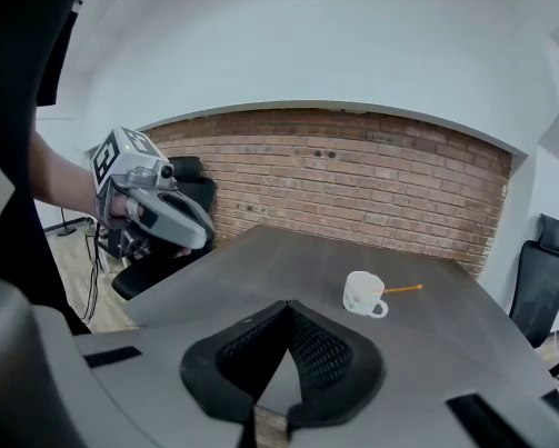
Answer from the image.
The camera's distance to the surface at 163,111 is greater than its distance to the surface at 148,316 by 0.635 m.
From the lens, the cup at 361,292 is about 0.367 m away.
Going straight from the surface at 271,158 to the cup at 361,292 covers 0.803 m.
